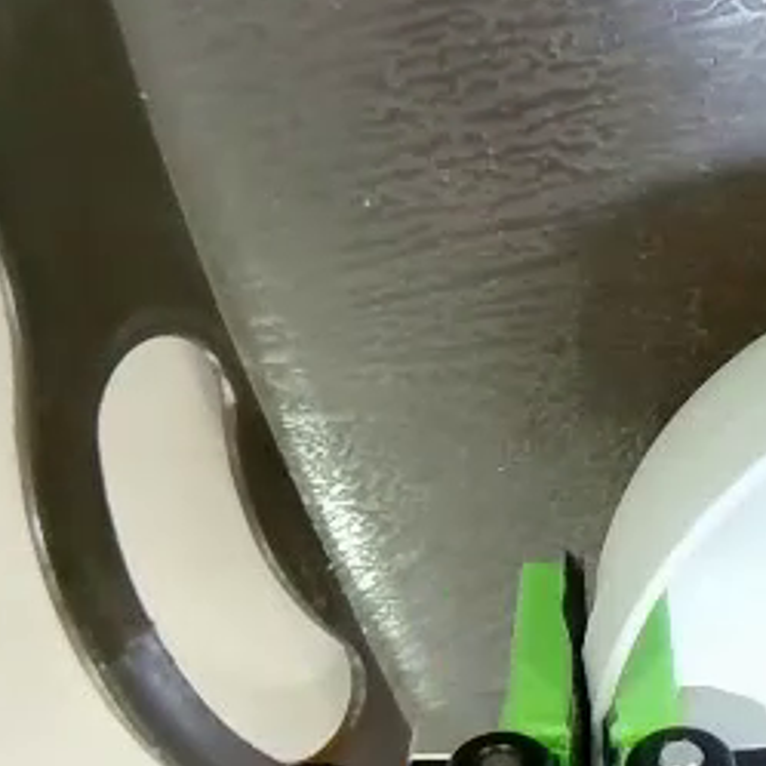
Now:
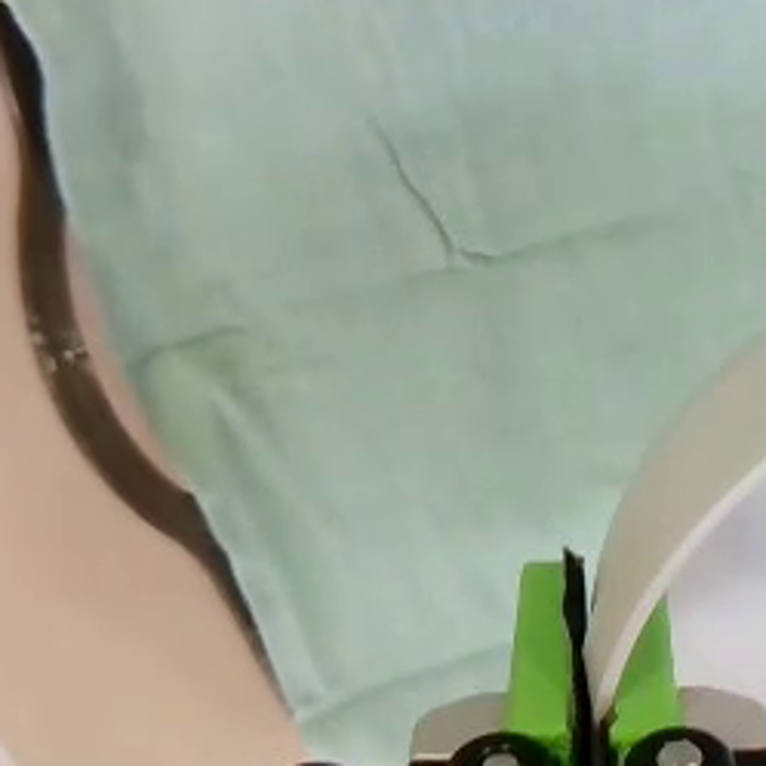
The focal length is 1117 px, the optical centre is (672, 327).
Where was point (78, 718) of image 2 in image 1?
out of view
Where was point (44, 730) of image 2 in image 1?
out of view
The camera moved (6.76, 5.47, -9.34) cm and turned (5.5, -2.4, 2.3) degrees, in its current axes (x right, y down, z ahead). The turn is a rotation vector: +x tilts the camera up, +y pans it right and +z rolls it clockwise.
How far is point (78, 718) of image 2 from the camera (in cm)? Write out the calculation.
In image 1: out of view, so can't triangulate
Depth by eye ≈ 31.6 cm
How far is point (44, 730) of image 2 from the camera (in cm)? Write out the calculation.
In image 1: out of view, so can't triangulate
Depth by eye ≈ 31.6 cm
